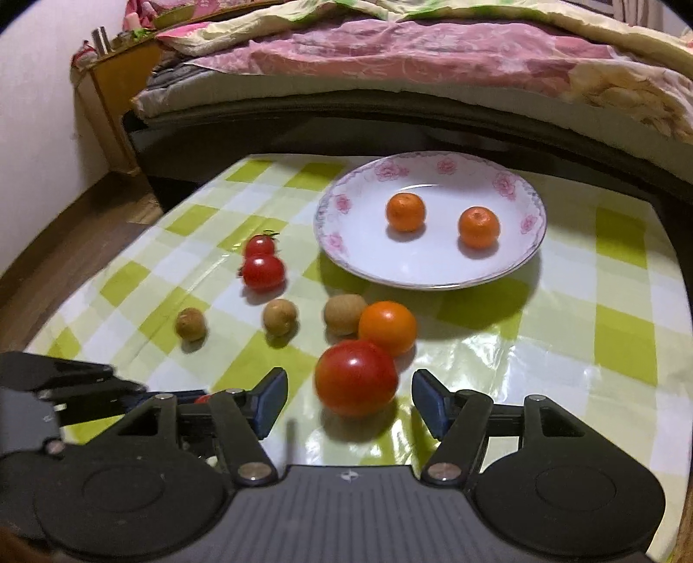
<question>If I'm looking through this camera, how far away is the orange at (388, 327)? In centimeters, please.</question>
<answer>17.8 cm</answer>
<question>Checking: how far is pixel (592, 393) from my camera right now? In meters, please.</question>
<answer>0.147 m</answer>
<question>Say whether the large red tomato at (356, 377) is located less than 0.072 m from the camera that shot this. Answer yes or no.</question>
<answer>No</answer>
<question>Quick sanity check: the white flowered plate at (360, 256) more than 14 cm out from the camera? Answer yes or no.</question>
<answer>Yes</answer>
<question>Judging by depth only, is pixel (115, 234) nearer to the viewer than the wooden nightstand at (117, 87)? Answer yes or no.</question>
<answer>Yes</answer>
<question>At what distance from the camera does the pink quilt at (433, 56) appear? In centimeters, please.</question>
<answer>22.2 cm</answer>
